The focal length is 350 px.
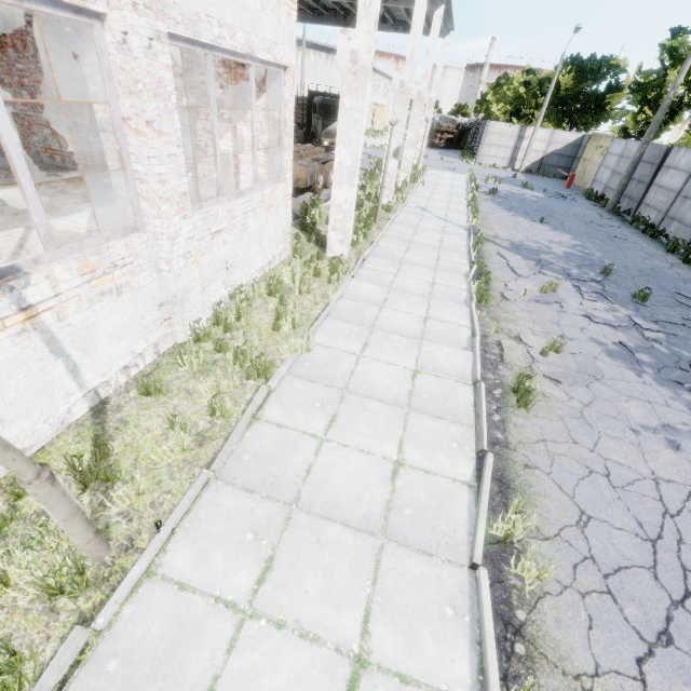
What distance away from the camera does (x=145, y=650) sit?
270cm

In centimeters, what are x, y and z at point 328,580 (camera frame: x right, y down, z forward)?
(-16, 219, 323)

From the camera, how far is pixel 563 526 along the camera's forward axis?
3.96 metres

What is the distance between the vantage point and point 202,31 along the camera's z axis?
15.5 ft

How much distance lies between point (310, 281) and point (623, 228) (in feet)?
61.4

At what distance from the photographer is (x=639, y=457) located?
4.96m

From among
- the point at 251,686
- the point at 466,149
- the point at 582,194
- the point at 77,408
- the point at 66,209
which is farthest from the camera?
the point at 466,149

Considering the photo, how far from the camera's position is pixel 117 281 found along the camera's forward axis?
14.5 ft

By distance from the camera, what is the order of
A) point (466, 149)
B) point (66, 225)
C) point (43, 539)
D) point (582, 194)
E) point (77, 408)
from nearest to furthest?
point (43, 539)
point (77, 408)
point (66, 225)
point (582, 194)
point (466, 149)

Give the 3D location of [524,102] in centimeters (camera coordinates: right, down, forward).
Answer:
(1660, -2262, 3209)

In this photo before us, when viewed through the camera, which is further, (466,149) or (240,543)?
(466,149)

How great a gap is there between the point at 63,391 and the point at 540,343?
808 cm

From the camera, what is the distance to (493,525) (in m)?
3.85

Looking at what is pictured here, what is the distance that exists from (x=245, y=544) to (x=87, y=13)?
5504mm

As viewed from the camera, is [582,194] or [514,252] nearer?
[514,252]

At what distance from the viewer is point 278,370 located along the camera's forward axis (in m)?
5.37

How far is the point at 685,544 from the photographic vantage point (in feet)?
12.9

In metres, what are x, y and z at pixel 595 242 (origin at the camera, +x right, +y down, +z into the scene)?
(10.66, -4.40, 14.73)

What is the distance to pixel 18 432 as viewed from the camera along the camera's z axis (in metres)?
3.72

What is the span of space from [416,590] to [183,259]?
5.15 m

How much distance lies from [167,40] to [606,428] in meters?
7.92

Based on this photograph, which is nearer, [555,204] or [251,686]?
[251,686]

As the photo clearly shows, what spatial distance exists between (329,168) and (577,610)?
17.5 metres
